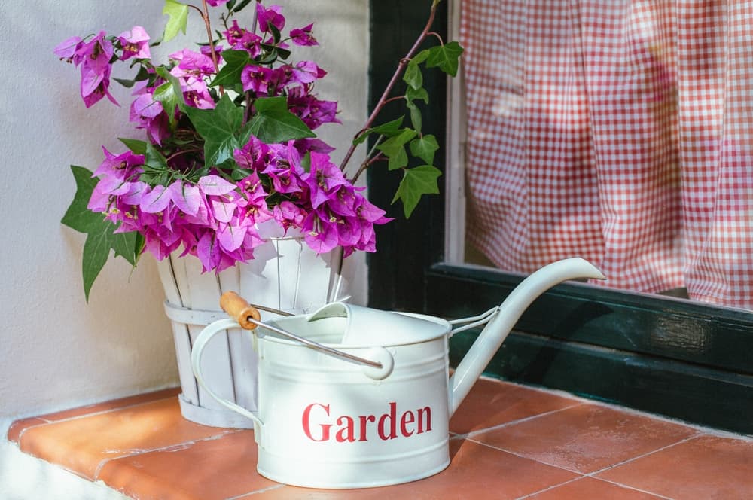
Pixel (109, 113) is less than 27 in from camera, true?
No.
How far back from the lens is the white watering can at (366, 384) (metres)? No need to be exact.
Depth: 1.23 m.
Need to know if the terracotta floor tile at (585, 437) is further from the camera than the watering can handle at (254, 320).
Yes.
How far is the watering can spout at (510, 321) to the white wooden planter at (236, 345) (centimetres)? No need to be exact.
Looks like 29 cm.
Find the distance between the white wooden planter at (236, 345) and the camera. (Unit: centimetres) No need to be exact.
About 141 cm.
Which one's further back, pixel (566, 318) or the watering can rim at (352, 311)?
I'd go with pixel (566, 318).
